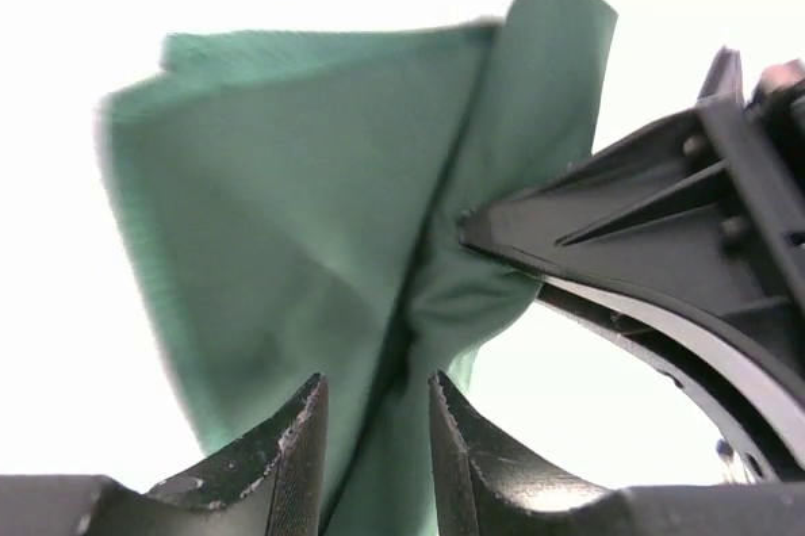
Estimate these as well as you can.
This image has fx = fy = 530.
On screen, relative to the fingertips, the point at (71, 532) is lower.
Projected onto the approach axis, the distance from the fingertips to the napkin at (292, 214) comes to 38 mm.
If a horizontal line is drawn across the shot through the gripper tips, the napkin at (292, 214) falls above it.
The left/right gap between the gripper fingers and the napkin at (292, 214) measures 23 mm left.
